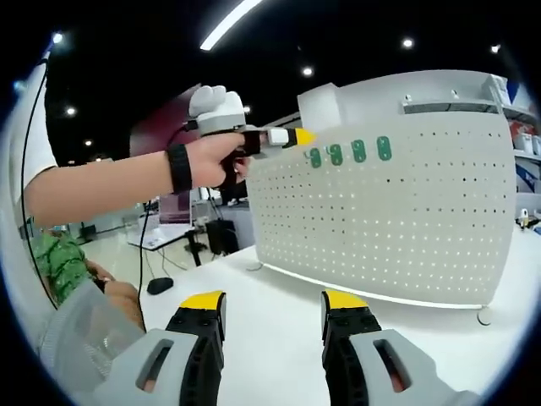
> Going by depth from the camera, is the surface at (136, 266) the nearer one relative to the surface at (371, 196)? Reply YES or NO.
NO.
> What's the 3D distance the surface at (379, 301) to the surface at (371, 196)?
230 millimetres.
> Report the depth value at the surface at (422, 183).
225 millimetres.
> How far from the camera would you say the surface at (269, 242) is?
549 millimetres.
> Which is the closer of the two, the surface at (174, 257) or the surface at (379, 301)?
The surface at (379, 301).
